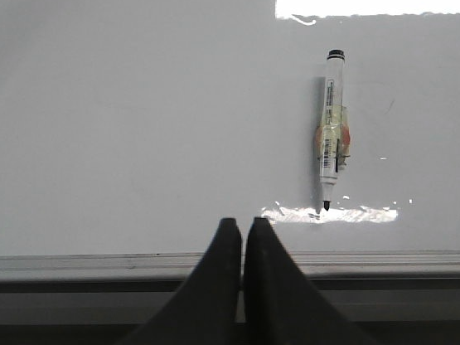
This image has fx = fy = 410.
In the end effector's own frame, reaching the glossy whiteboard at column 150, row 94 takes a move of 8.1 cm left, 2.6 cm down and 26.0 cm forward.
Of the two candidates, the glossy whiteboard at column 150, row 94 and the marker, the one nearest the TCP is the marker.
